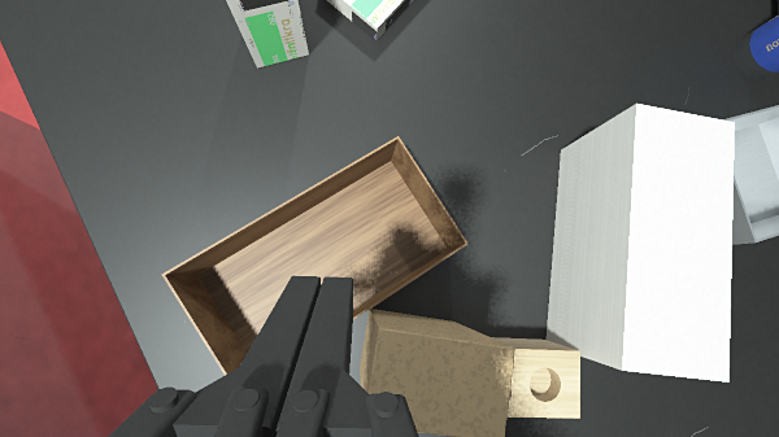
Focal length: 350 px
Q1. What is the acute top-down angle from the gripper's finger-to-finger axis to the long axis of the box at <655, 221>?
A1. ~84°

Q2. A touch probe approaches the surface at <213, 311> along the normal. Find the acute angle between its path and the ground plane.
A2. ~1°

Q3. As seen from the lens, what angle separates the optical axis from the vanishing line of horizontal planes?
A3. ~79°

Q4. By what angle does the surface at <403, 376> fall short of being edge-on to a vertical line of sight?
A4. ~90°

